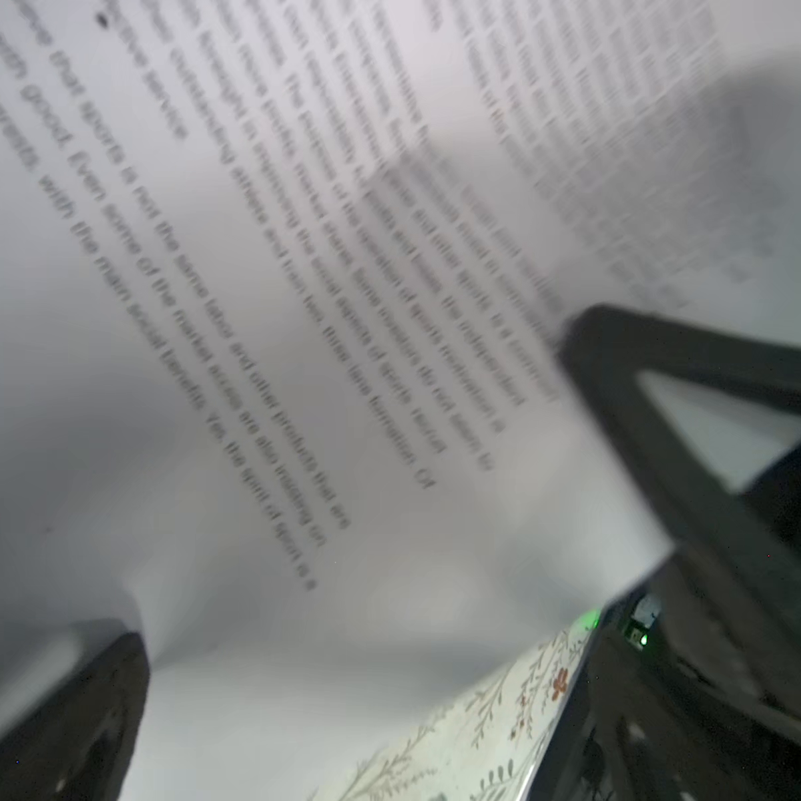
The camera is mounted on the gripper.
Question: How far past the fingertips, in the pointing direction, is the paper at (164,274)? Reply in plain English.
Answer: The along-axis distance from the fingertips to the paper at (164,274) works out to 3.1 cm.

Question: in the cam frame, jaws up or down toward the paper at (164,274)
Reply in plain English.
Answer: In the wrist camera image, pointing straight at the paper at (164,274) requires the gripper to move up.

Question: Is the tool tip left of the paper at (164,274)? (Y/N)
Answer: N

